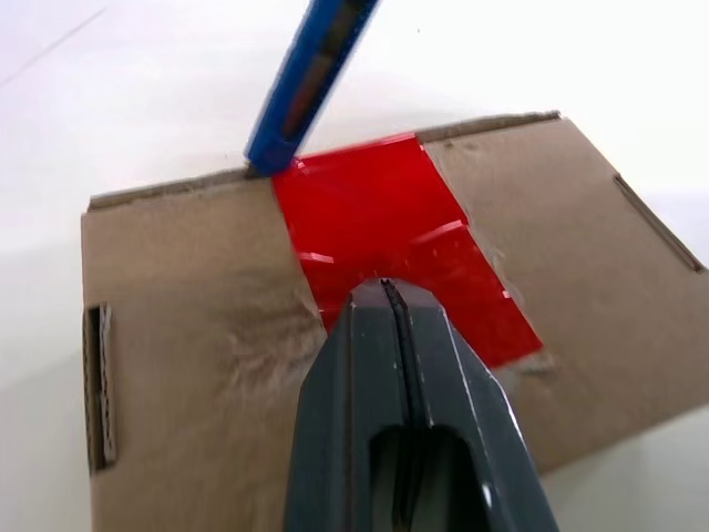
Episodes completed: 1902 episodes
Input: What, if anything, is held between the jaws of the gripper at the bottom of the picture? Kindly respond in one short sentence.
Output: Nothing is visibly held between the gripper's jaws.
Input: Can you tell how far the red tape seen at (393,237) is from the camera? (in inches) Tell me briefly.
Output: Around 4.6 inches.
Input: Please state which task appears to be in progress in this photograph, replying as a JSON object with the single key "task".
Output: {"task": "cutting the red tape on a cardboard box with a blue cutter-like tool"}
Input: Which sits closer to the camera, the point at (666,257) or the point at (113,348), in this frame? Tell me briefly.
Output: The point at (113,348), by the look of it.
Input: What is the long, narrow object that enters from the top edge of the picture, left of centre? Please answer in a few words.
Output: A blue cutter-like tool
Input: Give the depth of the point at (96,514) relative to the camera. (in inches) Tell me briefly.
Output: 2.9 inches from the camera.
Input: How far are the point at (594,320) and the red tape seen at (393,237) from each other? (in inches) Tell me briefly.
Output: Somewhere around 2.1 inches.
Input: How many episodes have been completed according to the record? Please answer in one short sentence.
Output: A total of 1902 episodes have been completed.
